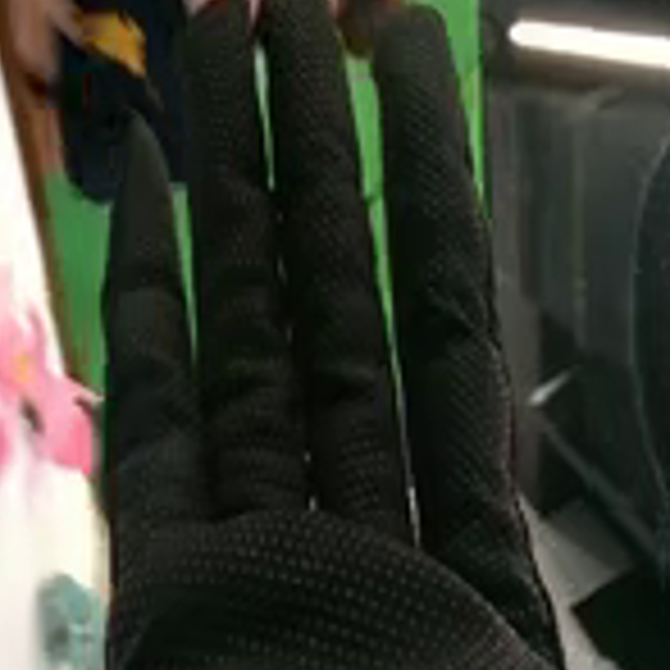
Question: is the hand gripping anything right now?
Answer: nothing that i can see

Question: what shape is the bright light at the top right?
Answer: a long, thin bar

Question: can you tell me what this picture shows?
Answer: a black, dotted-texture gloved hand with its fingers stretched upward fills the middle, with bright green behind it, something pink on the left and a dark area with a light on the right.

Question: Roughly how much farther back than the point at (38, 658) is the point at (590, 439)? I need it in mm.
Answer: 1982 mm

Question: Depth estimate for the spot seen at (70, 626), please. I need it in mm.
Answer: 345 mm

